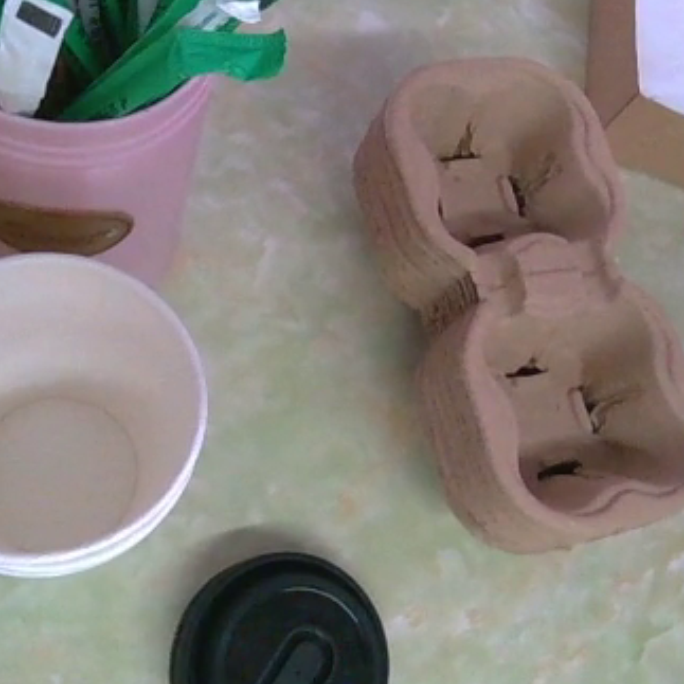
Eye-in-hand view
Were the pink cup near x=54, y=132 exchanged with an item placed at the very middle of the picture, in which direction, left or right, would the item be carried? Left
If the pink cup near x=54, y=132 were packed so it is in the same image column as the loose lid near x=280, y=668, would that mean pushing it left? No
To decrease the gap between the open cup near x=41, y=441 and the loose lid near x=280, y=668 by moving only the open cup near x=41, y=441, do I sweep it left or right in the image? Right
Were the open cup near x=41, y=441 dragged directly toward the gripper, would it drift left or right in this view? Right
